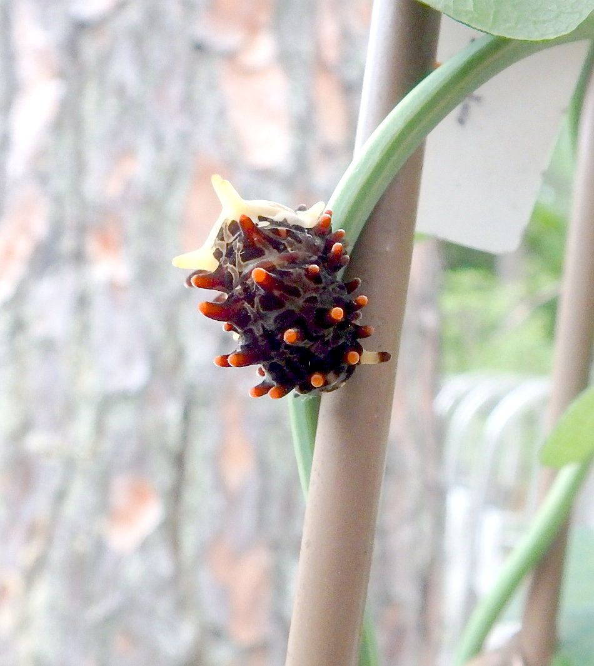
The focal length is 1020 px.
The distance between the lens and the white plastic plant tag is 14.0 cm.
